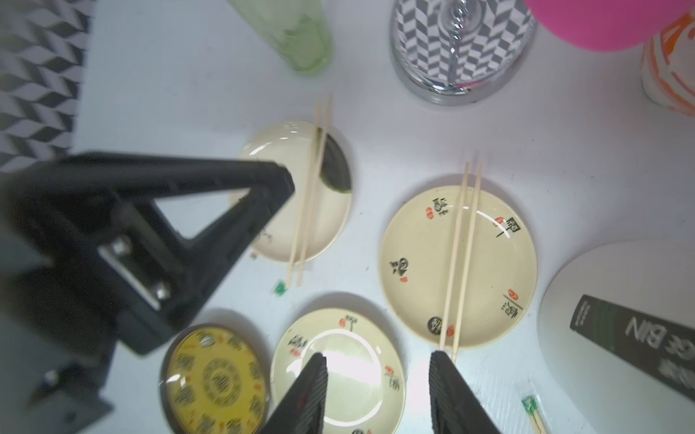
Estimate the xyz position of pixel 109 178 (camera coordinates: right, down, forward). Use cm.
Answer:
(-8.5, -1.5, 8.0)

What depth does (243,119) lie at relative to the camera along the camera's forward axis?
0.306 meters

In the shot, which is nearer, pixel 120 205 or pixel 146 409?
pixel 120 205

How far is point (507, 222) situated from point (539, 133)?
9.2cm

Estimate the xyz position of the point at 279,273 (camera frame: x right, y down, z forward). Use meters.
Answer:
(-0.105, 0.051, 0.290)

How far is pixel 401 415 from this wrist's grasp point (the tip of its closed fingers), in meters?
0.203

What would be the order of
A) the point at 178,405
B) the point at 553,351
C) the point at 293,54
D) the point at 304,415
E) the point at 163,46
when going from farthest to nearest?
the point at 163,46 > the point at 178,405 > the point at 293,54 > the point at 553,351 > the point at 304,415

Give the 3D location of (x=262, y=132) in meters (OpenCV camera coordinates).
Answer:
(-0.127, -0.109, 0.295)

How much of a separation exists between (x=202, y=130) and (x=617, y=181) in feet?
1.544

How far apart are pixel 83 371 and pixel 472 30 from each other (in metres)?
0.342

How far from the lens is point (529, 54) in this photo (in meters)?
0.248

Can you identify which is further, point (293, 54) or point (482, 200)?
point (293, 54)

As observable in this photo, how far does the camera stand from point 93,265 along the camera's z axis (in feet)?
0.261

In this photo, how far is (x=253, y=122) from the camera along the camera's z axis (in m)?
0.303

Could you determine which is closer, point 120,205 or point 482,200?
point 120,205

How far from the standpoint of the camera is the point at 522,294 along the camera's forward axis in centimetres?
22.9

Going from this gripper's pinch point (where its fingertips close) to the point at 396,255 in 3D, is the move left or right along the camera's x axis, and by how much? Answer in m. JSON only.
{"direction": "right", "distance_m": 0.032}

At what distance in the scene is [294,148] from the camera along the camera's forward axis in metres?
0.289

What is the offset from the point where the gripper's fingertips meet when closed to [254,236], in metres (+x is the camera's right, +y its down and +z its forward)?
(-0.058, -0.046, 0.029)

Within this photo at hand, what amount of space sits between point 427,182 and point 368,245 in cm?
9.0

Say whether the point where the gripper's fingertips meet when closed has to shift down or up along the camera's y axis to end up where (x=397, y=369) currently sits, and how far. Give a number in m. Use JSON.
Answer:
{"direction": "down", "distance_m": 0.088}

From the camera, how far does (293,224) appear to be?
285 millimetres

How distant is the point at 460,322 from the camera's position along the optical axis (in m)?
0.239

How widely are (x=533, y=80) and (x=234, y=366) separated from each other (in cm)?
44.3

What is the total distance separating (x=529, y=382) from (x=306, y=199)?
289mm

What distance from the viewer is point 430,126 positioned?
26.4 centimetres

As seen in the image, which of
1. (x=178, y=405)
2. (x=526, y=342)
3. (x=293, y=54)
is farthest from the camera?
(x=178, y=405)
